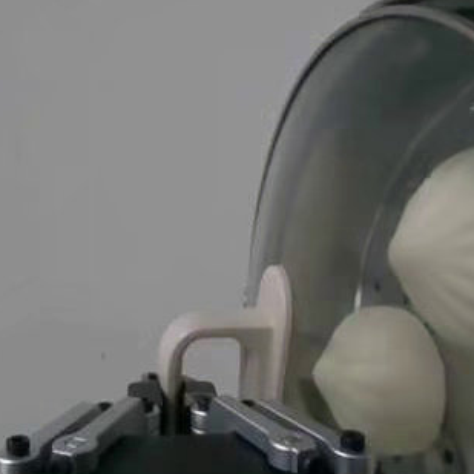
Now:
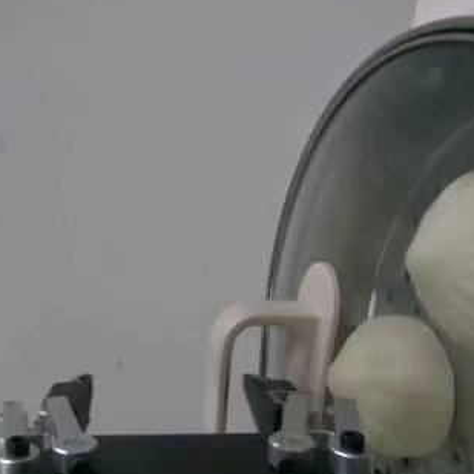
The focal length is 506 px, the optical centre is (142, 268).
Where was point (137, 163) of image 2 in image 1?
[115, 151]
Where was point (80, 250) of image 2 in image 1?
[59, 244]
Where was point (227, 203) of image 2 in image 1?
[210, 190]
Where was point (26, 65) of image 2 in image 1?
out of view
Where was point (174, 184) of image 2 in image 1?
[154, 172]
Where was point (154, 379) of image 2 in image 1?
[141, 374]
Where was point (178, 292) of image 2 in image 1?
[163, 283]
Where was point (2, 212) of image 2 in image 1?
out of view
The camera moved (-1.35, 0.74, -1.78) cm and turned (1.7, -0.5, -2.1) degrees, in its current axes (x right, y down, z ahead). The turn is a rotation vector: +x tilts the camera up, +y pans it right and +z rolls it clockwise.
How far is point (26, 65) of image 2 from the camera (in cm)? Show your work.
Match in image 1: out of view, so can't triangulate
Depth ≈ 51.7 cm
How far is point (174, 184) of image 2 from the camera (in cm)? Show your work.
Match in image 1: (154, 172)
Lens distortion: small
Corrected for the turn = (154, 172) rotated by (-1.7, 0.5, 2.1) degrees = (162, 188)
Shift in x = 162 - 174 = -12 px
Pixels from centre = 162 - 142 = 20 px
Depth = (focal length × move right - pixels from centre × move ahead) / shift = (506 × (-1.35) - 20 × (-1.78)) / (-12) = (-683.1 - (-35.6)) / (-12) = -647.5 / (-12) = 54.0 cm
